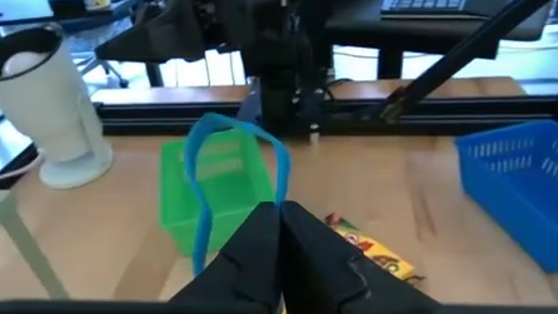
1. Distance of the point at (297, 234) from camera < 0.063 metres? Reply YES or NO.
NO.
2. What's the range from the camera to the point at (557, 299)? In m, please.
Roughly 0.347 metres.
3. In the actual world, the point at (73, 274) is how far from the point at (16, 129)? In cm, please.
Roughly 20.6 centimetres.
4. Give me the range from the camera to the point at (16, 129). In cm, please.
Roughly 46.9 centimetres.
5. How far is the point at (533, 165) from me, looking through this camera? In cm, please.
Roughly 47.7 centimetres.
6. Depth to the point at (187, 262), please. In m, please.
Roughly 0.401 metres.
